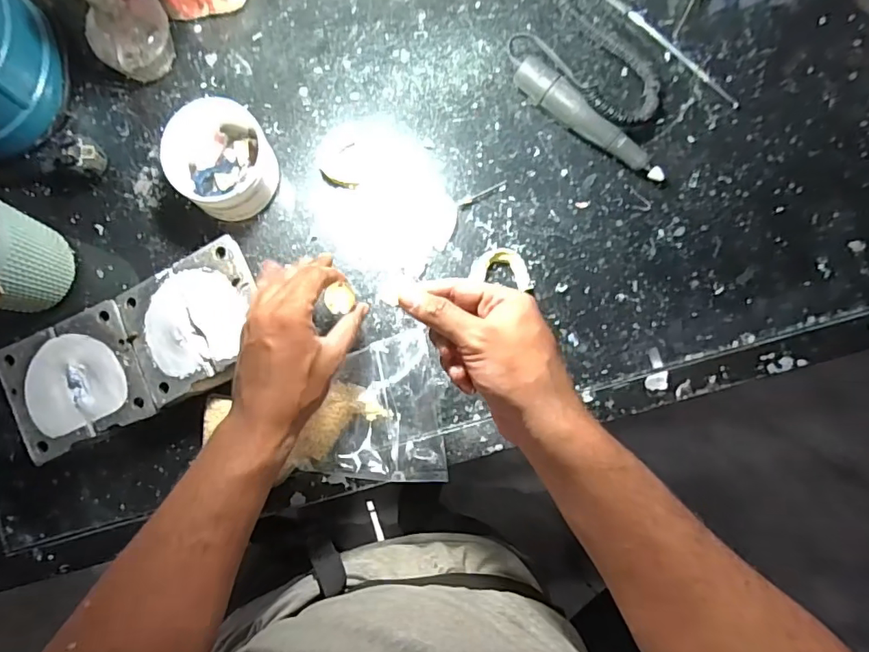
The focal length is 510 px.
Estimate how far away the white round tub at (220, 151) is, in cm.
49.0
